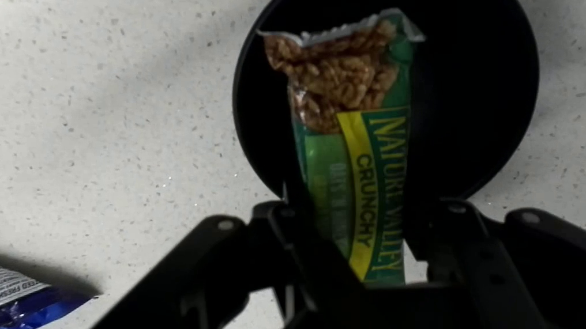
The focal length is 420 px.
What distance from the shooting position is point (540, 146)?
0.825 feet

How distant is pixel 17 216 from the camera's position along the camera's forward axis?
276 millimetres

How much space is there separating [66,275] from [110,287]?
33 millimetres

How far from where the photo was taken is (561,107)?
0.240 meters

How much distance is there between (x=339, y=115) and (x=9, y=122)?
8.41 inches

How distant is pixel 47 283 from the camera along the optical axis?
0.998 ft

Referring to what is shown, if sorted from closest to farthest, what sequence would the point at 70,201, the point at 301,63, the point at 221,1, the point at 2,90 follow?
the point at 301,63 < the point at 221,1 < the point at 2,90 < the point at 70,201

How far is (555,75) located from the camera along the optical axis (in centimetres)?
23.1

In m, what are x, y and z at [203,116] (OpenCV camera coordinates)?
(-0.052, -0.028, 0.242)

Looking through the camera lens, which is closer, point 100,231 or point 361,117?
point 361,117

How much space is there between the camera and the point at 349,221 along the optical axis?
14.7 cm

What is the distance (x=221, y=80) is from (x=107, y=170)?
3.75 inches

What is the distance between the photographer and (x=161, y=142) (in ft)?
0.819

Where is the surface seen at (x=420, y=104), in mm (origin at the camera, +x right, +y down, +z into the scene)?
(67, -32, 224)

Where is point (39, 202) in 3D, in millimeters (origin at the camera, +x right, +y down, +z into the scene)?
(-167, 25, 270)

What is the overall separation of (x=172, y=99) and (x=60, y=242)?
0.139 m

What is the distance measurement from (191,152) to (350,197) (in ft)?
0.450

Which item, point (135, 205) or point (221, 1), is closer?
point (221, 1)

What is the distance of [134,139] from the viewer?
24.9 cm

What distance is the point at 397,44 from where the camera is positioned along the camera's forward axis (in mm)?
129

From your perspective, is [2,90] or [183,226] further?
[183,226]

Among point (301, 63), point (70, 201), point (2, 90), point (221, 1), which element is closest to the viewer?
point (301, 63)
